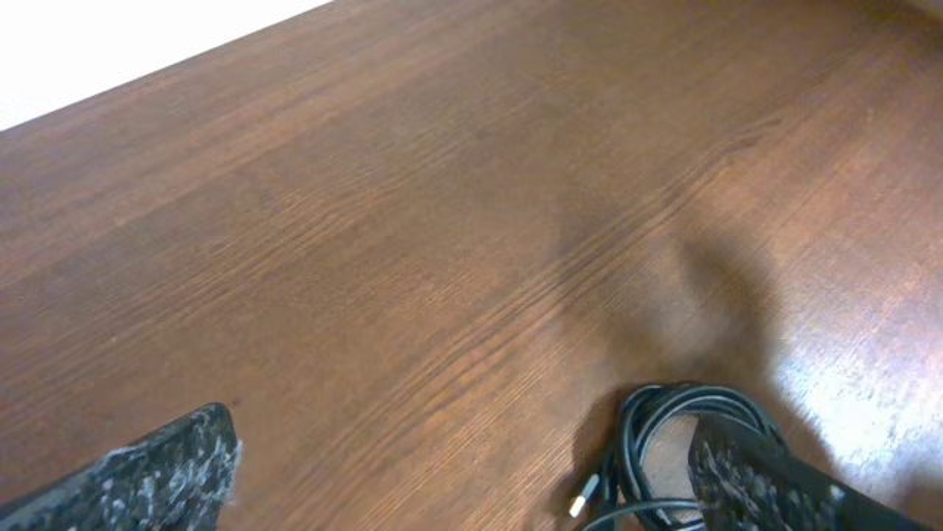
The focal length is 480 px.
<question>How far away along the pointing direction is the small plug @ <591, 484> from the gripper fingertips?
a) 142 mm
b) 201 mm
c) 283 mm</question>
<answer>a</answer>
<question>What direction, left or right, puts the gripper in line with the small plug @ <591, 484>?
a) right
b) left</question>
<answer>a</answer>
